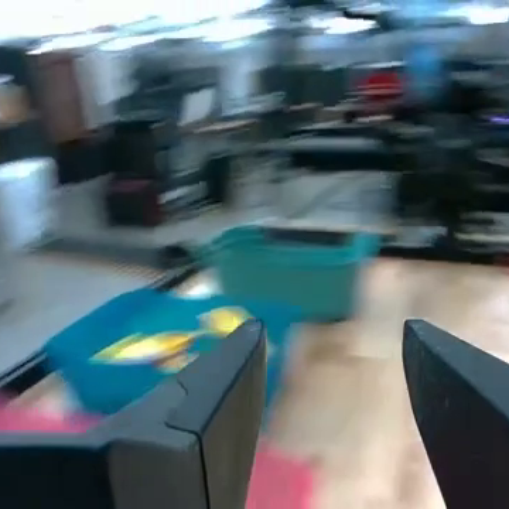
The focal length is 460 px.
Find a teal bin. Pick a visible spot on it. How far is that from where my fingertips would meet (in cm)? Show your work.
Where the fingertips would meet: pixel (336, 338), depth ≈ 11.0 cm
Teal bin: pixel (291, 267), depth ≈ 51.4 cm
Forward = object depth - fingertip depth = 51.4 - 11.0 = 40.4 cm
Right of the fingertips ≈ -1.2 cm
Down from the fingertips ≈ -0.9 cm
Total distance = sqrt(forward^2 + right^2 + down^2) = sqrt(40.4^2 + (-1.2)^2 + (-0.9)^2) = 40.4 cm
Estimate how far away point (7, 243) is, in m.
3.622
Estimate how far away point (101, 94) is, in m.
3.548
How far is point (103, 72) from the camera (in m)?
3.497
